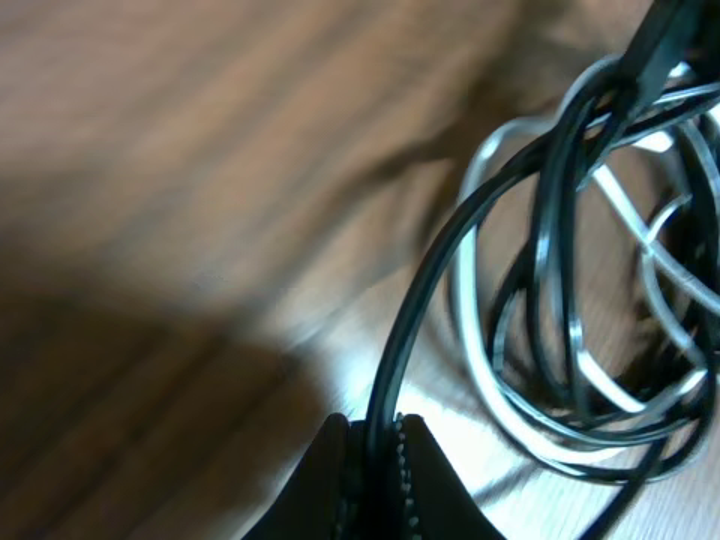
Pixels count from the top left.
pixel 129,176 z-depth (meters): 0.09
pixel 305,176 z-depth (meters): 0.10
pixel 701,242 z-depth (meters): 0.15
